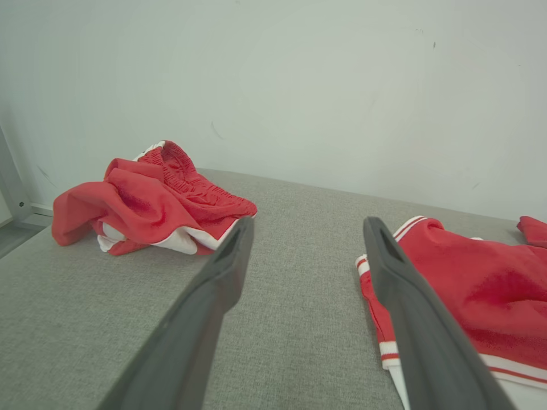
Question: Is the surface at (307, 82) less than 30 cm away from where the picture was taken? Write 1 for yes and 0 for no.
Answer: 0

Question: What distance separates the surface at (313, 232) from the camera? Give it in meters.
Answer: 0.306 m

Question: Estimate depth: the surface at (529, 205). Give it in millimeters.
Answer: 522 mm

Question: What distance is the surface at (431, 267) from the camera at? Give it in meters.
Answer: 0.213 m

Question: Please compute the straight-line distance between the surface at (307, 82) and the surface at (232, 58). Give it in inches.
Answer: 5.6 in

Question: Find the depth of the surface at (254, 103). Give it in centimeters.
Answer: 53.8 cm

